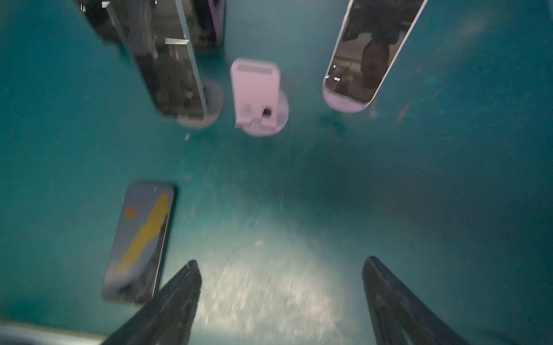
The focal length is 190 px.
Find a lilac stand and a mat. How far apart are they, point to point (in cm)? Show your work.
Lilac stand: at (255, 89), depth ≈ 24.6 cm
Mat: at (448, 184), depth ≈ 28.7 cm
Difference in the image plane ≈ 30.5 cm
Depth difference = 28.7 - 24.6 = 4.1 cm
Distance = sqrt(difference in the image plane^2 + depth difference^2) = sqrt(30.5^2 + 4.1^2) = 30.8 cm
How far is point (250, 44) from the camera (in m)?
0.35
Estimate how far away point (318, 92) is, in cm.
32.4
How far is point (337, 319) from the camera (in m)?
0.25
